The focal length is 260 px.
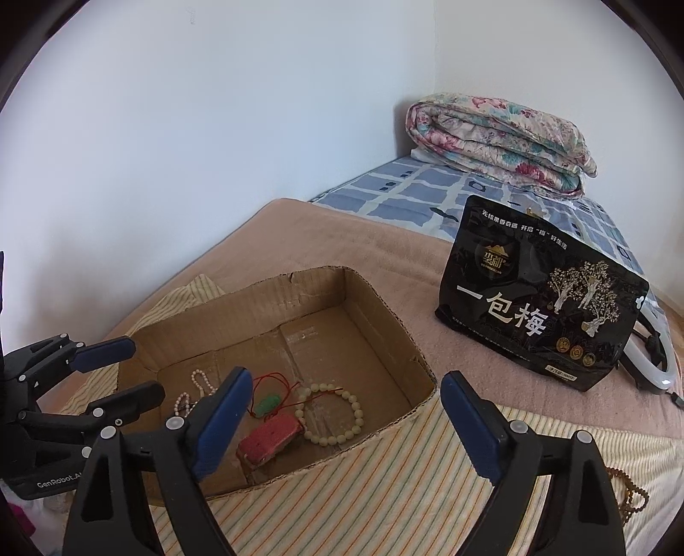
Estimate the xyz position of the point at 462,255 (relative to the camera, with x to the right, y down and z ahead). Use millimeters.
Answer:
(124, -43, 253)

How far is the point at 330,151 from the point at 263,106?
256 millimetres

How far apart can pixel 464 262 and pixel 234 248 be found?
14.34 inches

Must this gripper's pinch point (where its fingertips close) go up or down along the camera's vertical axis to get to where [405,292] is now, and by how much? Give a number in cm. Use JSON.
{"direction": "up", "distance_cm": 4.2}

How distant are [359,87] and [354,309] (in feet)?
2.280

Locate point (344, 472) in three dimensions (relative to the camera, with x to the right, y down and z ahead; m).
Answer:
(0.000, 0.146, 0.183)

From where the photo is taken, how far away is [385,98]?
0.716 m

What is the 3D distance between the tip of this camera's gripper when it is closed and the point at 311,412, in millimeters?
116

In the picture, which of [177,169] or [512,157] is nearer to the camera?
[177,169]

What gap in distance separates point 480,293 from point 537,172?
2.667 feet

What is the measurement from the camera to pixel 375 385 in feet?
0.785

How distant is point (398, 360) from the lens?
230 millimetres

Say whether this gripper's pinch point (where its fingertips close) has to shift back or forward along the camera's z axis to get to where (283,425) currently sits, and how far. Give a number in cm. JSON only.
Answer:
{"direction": "forward", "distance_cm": 3.3}

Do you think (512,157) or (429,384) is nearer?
(429,384)

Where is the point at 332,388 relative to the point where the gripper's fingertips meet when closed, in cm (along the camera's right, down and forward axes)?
(-1.2, 4.8, 10.4)

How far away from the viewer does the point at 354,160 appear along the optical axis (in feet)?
2.392

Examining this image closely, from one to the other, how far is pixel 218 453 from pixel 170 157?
0.422 m

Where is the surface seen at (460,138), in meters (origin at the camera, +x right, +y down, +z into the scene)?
(0.423, -0.572, 0.760)

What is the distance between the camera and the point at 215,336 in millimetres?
258

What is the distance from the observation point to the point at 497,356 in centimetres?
25.9

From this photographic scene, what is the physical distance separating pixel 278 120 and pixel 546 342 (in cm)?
58.8

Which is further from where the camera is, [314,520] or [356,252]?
[356,252]

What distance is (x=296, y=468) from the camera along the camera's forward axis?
0.184m

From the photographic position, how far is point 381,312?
0.790 feet

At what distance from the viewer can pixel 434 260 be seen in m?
0.384

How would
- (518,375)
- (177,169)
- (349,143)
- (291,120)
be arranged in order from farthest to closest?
(349,143)
(291,120)
(177,169)
(518,375)

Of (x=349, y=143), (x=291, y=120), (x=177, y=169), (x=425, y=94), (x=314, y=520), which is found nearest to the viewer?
(x=314, y=520)
